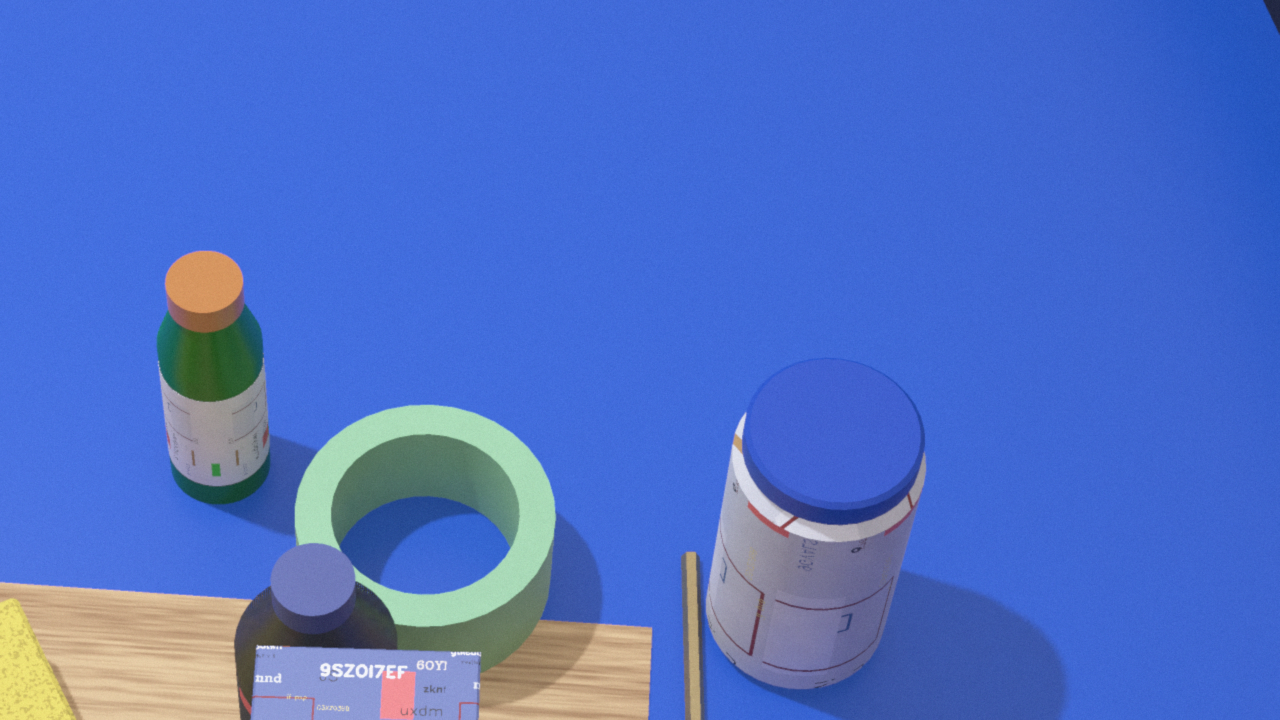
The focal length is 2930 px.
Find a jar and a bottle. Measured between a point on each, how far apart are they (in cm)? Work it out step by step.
Jar: pixel (815, 522), depth ≈ 109.8 cm
Bottle: pixel (213, 381), depth ≈ 116.0 cm
Gap in the image plane ≈ 24.0 cm
Depth gap = 116.0 - 109.8 = 6.2 cm
Distance = √(gap in the image plane² + depth gap²) = √(24.0² + 6.2²) = 24.8 cm
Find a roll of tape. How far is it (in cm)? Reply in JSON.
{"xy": [457, 473], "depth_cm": 122.5}
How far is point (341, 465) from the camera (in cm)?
119.2
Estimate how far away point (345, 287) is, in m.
1.30
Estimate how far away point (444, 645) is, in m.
1.17
